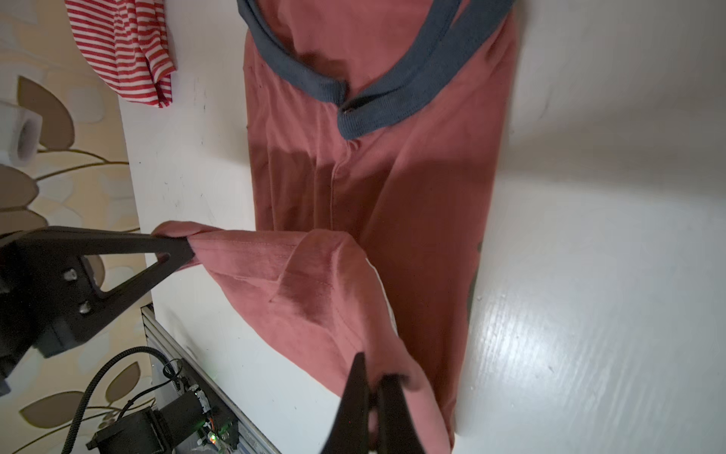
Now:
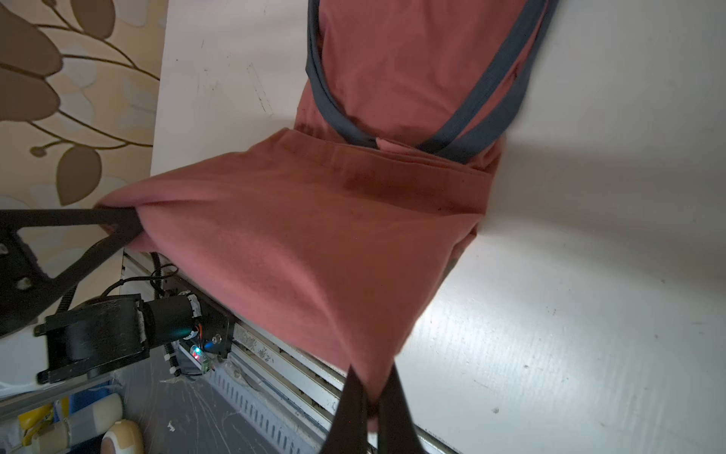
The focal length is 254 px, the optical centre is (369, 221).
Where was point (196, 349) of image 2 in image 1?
[212, 435]
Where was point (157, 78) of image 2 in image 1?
[130, 165]
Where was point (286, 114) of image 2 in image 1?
hidden
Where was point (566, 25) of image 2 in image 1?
[490, 282]
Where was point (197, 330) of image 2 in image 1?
[209, 422]
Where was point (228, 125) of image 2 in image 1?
hidden
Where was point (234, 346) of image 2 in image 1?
[241, 441]
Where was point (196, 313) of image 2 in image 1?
[206, 409]
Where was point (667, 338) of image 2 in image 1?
out of view
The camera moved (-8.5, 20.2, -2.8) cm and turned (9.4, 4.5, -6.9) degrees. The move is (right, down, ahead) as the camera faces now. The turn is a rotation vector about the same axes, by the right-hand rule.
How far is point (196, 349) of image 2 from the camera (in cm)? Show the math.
In image 1: (212, 435)
Lens distortion: small, but non-square pixels can throw off triangulation
Depth by eye ≈ 38.9 cm
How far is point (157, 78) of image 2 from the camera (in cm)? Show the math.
In image 1: (130, 165)
Lens distortion: small, but non-square pixels can throw off triangulation
Depth by eye ≈ 55.6 cm
